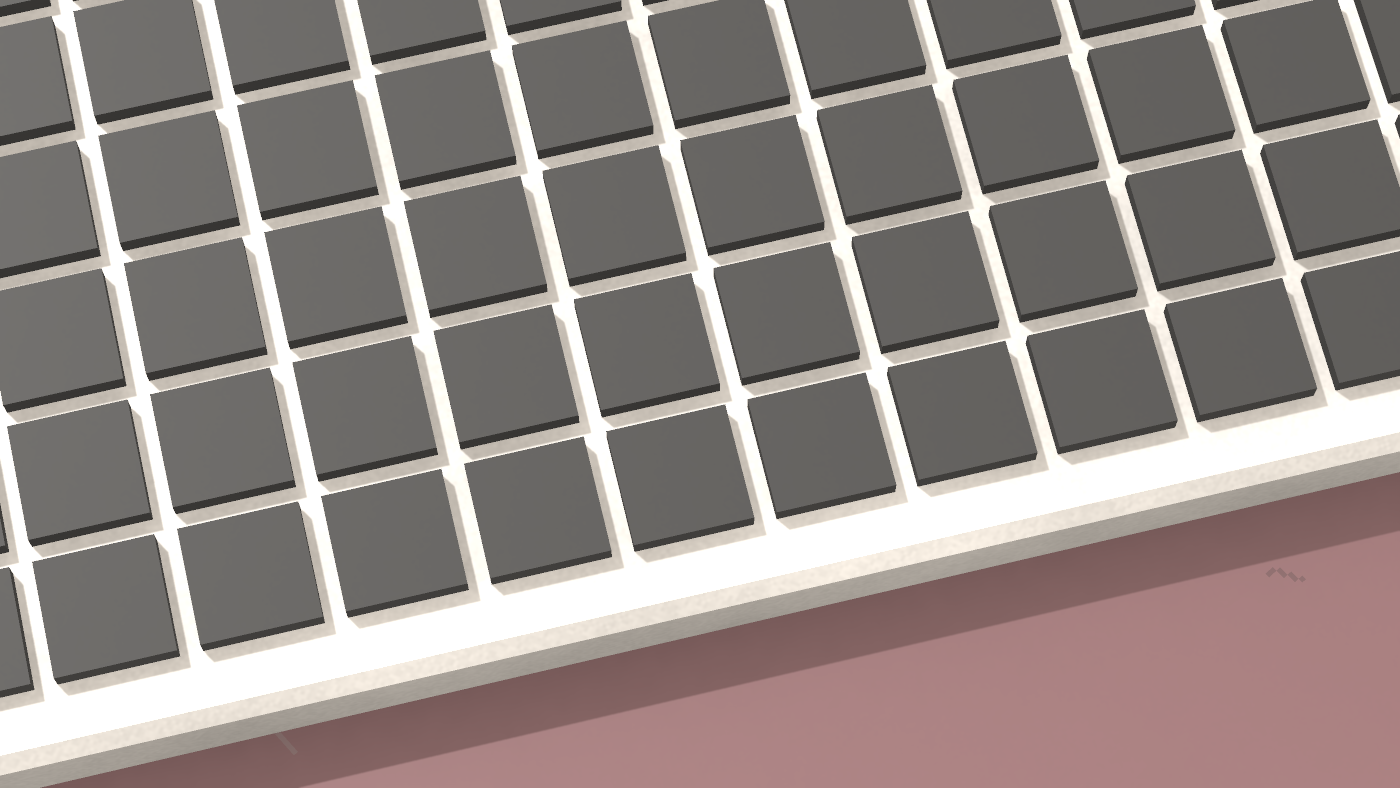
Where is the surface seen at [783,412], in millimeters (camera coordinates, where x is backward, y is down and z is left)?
(-470, 2, -11)

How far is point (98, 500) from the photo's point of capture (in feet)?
1.528

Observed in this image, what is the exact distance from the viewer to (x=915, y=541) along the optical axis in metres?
0.467

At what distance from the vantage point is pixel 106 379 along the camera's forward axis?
1.546 feet

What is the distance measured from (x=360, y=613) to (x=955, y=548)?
7.8 cm

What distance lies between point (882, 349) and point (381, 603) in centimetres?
7.4

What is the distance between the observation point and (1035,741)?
472 millimetres

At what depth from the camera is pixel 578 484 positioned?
18.36 inches

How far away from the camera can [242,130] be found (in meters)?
0.483

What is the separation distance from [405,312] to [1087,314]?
0.090 m

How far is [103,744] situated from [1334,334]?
169mm

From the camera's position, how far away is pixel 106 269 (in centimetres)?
48.0

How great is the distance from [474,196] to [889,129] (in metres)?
0.057

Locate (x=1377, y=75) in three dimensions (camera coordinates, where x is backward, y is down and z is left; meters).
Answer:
(-0.489, -0.043, -0.092)

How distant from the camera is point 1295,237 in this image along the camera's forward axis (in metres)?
0.478

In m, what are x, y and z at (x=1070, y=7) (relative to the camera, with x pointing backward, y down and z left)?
(-0.492, -0.053, -0.051)

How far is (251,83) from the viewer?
0.486 meters

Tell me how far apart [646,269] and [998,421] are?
0.169 feet
